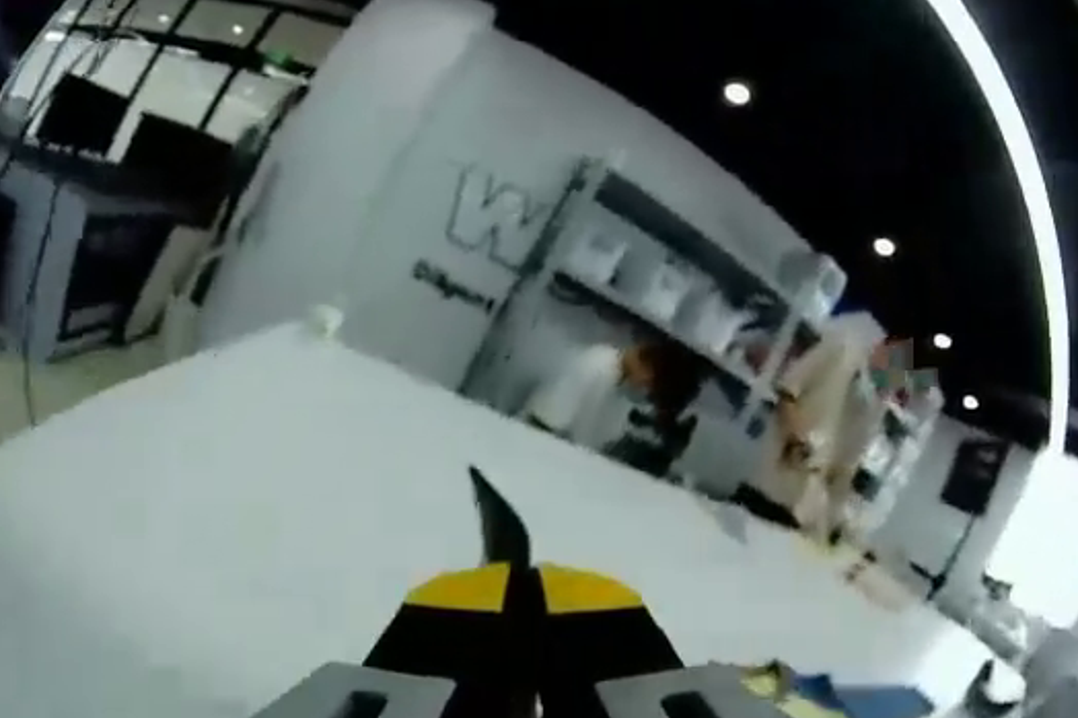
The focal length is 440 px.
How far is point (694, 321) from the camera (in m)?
2.275
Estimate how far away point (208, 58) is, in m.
2.071
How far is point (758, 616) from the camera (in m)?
0.509
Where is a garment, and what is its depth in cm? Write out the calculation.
Position in the image: (572, 400)
Edge pixels: (543, 381), (609, 398)
Span in pixels = sqrt((609 - 543)^2 + (398 - 381)^2) = 68 px
Real span ≈ 23.9 cm
Distance from the camera = focal length * real span / span in pixels = 440 * 23.9 / 68 = 154.6 cm
